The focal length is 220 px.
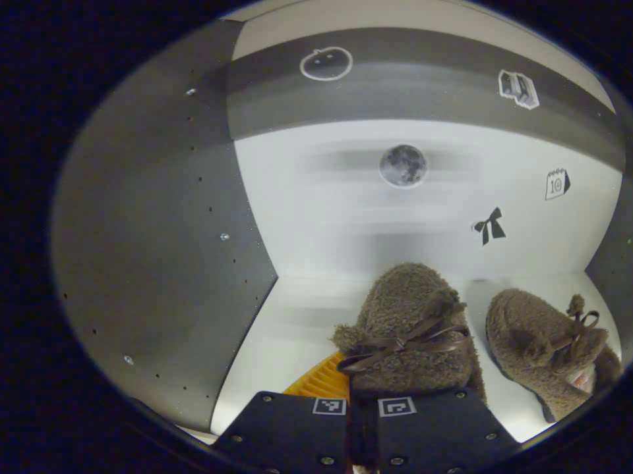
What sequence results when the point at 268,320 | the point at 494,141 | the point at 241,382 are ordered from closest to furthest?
1. the point at 494,141
2. the point at 241,382
3. the point at 268,320

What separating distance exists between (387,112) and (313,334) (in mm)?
209

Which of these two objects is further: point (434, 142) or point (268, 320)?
point (268, 320)

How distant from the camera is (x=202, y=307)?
5.51 inches

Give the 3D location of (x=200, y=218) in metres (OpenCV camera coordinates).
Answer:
(-0.090, -0.016, 0.145)

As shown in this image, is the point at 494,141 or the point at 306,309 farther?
the point at 306,309

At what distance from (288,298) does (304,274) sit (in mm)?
37

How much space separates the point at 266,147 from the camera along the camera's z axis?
15.6 cm

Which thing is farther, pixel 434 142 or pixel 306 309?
pixel 306 309

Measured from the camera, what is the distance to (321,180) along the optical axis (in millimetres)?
161

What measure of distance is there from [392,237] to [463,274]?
9.4 centimetres

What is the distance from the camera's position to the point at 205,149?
13.7 cm

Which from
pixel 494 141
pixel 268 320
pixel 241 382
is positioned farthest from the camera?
pixel 268 320

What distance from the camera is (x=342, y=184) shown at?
0.158 m

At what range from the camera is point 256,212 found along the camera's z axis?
0.205 meters

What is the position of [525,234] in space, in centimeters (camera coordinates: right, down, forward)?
(19.3, -0.3, 12.5)

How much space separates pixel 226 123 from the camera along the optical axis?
5.89 inches

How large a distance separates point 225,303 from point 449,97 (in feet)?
0.826

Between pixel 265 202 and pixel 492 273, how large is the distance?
24.9 cm

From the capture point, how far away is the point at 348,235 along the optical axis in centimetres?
18.7

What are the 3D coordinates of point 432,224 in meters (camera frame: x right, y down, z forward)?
(0.096, -0.013, 0.155)

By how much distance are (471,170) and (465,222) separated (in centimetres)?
5.2

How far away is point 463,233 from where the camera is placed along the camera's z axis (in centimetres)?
15.1
